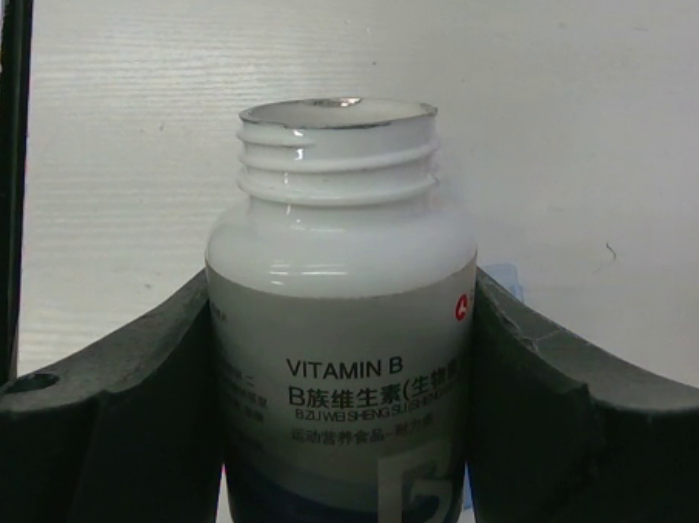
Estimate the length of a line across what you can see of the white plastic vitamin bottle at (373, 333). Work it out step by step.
True size ≈ 4.4 cm
Edge pixels: (216, 333), (468, 333)
Apparent size = 468 - 216 = 252 px
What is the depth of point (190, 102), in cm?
31.0
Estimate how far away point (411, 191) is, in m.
0.095
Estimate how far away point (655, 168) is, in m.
0.320
